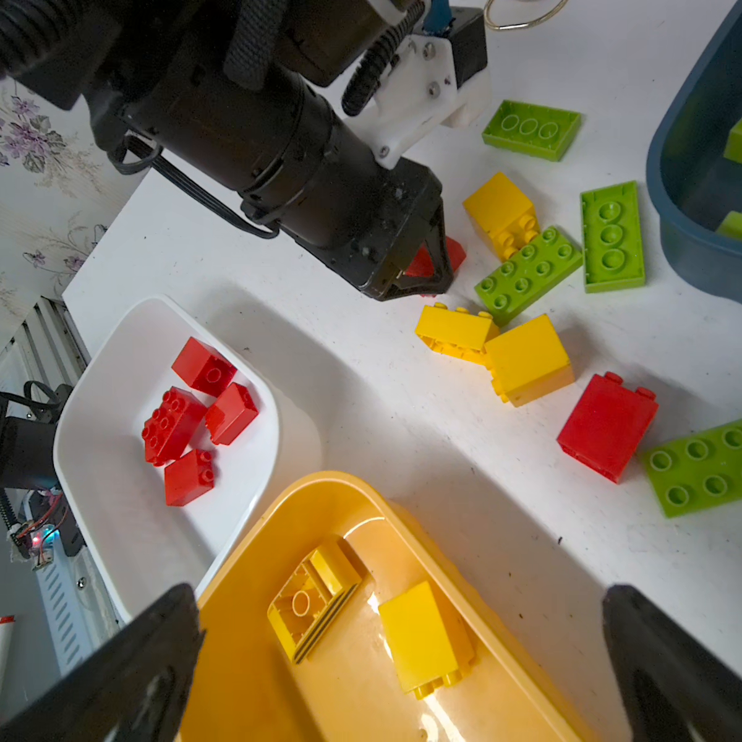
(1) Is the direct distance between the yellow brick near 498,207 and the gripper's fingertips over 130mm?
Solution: Yes
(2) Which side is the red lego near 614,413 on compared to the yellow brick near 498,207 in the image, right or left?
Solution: Right
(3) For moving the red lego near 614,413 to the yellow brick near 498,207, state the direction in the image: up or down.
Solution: Up
